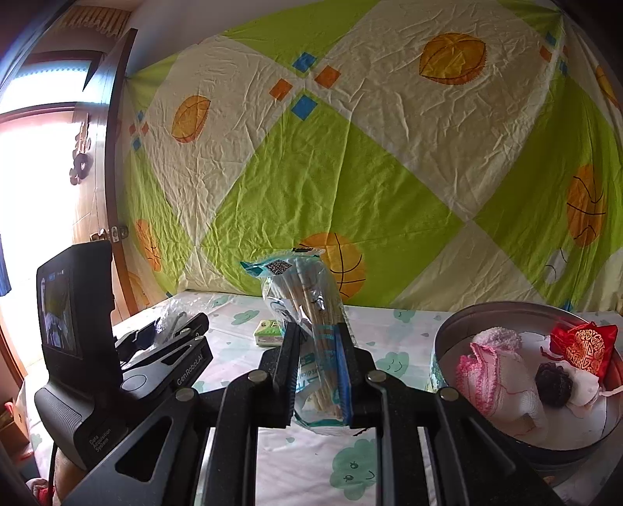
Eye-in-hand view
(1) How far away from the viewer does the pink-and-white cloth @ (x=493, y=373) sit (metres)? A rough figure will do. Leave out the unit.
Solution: 0.15
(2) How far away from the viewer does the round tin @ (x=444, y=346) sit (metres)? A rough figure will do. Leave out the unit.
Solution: 0.26
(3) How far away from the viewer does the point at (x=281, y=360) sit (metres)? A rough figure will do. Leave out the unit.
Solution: 0.08
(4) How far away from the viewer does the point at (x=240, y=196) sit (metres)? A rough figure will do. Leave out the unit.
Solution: 0.44
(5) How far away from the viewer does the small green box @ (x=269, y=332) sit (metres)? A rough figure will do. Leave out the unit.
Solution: 0.35
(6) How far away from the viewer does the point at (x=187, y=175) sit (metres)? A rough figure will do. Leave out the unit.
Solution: 0.48
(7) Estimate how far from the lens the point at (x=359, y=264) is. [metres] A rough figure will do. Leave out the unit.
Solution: 0.41
